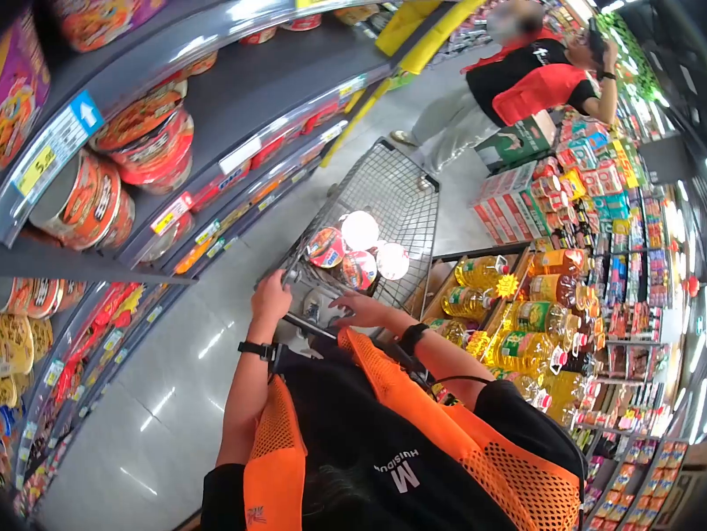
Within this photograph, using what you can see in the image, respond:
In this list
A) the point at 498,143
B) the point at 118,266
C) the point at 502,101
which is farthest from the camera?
the point at 498,143

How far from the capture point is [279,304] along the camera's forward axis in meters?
0.546

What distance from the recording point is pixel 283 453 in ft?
0.890

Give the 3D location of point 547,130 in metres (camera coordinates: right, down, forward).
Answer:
(1.614, -1.111, 1.618)

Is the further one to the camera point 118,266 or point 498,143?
point 498,143

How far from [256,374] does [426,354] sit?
331mm

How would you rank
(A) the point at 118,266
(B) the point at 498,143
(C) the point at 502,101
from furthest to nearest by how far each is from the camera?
(B) the point at 498,143 > (C) the point at 502,101 > (A) the point at 118,266

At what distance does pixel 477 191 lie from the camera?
205.9cm

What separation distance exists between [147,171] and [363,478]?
486mm

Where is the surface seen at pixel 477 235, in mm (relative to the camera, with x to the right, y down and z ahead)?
(973, -232, 1966)

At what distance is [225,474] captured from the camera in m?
0.290

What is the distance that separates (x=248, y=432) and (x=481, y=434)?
361 mm

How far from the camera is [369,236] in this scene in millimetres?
1028

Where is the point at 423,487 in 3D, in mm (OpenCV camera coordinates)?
(67, 210, 187)

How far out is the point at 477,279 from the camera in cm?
132.0

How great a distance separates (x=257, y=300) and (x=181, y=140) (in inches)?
13.76

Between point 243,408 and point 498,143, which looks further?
point 498,143

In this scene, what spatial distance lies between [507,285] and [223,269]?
134.5 centimetres

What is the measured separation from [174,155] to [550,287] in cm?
123.2

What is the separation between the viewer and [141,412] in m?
0.911

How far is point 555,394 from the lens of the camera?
103.3cm

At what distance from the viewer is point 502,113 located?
3.479 feet
